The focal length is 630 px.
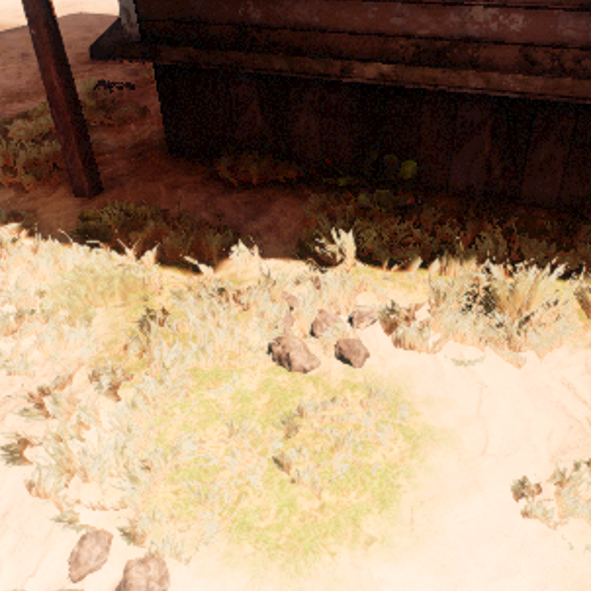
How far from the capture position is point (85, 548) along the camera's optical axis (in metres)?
2.31

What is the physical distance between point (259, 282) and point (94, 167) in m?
2.31

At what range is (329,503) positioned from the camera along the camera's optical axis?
2.52 meters

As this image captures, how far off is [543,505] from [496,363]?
104cm

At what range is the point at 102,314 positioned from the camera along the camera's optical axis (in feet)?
12.7

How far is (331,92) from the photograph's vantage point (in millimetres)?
5365

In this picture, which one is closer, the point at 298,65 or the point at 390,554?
the point at 390,554

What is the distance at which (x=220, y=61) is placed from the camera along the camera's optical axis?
5460mm

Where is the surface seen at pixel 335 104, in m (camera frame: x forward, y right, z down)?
(5.39, 0.35, -1.50)

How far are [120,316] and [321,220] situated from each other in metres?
1.69

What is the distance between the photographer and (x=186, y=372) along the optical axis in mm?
3227

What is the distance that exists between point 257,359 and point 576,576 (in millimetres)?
1845

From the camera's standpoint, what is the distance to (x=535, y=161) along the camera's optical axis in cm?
485

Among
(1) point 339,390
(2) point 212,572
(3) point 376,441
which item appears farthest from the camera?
(1) point 339,390

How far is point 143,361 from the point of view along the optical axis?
3.42 metres

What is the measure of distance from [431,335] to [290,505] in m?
1.44

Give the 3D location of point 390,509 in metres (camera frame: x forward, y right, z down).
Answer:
(2.44, 0.39, 0.88)

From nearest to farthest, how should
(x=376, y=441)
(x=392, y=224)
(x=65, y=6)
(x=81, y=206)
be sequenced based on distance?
(x=376, y=441) < (x=392, y=224) < (x=81, y=206) < (x=65, y=6)

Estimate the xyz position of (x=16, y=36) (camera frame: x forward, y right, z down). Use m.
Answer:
(12.30, -4.91, -4.47)

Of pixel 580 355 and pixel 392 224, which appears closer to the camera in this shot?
pixel 580 355

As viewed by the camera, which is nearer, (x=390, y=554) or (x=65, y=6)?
(x=390, y=554)

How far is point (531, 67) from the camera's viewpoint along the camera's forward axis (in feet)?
14.7

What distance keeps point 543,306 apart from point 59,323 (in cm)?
269
